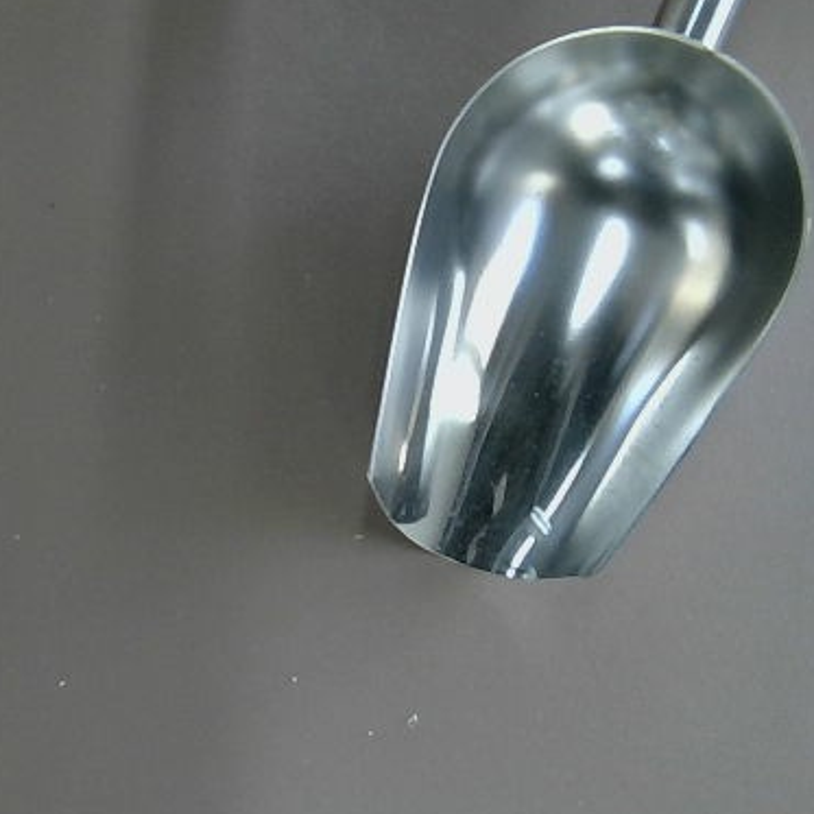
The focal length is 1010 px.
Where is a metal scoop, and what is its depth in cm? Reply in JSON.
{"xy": [594, 317], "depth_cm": 27.4}
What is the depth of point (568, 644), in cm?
29.3
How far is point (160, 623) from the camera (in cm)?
29.1
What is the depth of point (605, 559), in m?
0.272
